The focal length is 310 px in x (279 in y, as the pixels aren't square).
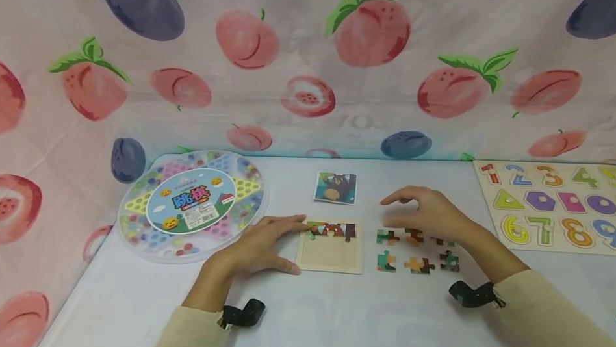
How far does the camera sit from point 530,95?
49.8cm

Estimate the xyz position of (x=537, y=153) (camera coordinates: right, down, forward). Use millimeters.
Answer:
(471, -45, 618)

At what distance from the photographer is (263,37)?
44.8 centimetres

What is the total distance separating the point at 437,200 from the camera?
46.6cm

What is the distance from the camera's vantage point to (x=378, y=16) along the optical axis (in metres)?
0.41

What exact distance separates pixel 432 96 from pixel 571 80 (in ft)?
0.69

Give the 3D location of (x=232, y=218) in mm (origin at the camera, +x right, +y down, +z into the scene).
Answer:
(-139, 91, 586)

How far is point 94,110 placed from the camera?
1.815 ft

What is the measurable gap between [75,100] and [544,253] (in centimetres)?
82.0

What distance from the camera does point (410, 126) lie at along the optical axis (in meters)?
0.58

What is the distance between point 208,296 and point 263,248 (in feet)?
0.32

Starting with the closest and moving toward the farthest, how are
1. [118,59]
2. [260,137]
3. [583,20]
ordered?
[583,20]
[118,59]
[260,137]

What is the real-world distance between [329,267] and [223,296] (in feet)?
0.57

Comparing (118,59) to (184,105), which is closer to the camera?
(118,59)

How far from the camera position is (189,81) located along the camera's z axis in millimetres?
539

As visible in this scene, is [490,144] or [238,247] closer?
[238,247]

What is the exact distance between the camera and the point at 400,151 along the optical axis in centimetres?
64.9

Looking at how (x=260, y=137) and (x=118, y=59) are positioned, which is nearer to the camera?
(x=118, y=59)

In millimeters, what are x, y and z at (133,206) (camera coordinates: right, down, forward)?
(-337, 71, 620)

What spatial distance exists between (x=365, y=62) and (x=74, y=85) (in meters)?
0.47

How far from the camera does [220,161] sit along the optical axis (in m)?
0.69

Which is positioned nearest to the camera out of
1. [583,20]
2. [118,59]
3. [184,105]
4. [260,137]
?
[583,20]

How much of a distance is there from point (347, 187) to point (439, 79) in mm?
278
